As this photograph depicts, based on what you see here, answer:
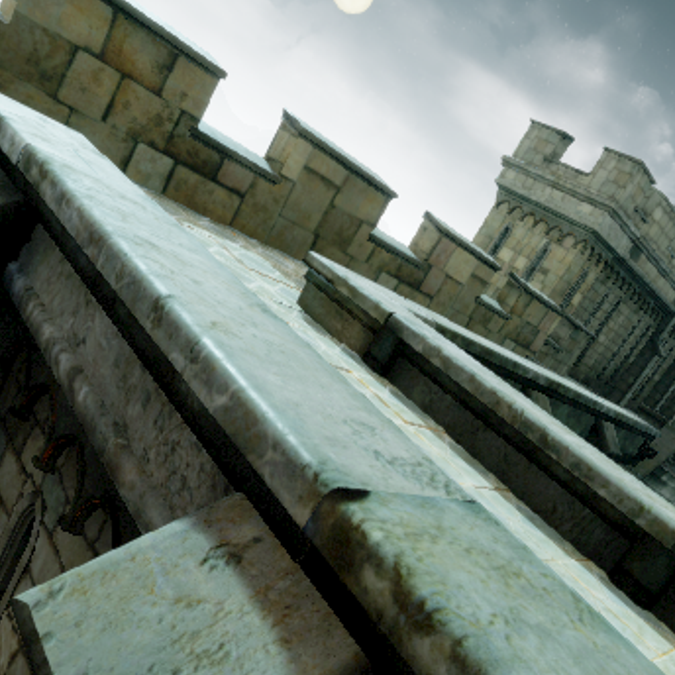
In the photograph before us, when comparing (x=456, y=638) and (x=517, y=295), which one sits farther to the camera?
(x=517, y=295)

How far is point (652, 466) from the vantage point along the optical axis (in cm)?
1448

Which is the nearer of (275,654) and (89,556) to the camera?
(275,654)

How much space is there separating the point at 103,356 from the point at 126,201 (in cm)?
122

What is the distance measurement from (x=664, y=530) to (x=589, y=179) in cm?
1569

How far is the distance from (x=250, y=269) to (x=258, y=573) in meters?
6.09

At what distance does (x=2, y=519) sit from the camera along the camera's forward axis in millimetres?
3984

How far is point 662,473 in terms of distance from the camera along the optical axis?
588 inches

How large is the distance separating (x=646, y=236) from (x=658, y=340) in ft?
18.8

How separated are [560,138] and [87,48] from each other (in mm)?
14510

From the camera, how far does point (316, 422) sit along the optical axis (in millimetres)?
2094

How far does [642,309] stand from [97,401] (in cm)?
2181

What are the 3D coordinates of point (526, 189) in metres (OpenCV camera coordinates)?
(5.72, -4.31, 19.07)

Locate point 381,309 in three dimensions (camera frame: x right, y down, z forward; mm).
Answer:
(452, -244, 6179)

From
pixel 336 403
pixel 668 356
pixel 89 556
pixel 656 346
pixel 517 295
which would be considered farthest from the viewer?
pixel 668 356

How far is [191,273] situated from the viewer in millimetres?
3107

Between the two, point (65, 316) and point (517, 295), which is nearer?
point (65, 316)

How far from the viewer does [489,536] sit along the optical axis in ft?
6.40

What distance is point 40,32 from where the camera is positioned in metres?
7.71

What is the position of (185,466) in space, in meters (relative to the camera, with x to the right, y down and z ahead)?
(-0.57, 0.50, 2.42)

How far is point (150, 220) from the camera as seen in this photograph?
3.76 meters

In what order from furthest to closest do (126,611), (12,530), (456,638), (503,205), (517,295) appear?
(503,205) → (517,295) → (12,530) → (126,611) → (456,638)

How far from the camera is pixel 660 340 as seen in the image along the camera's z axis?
22955mm
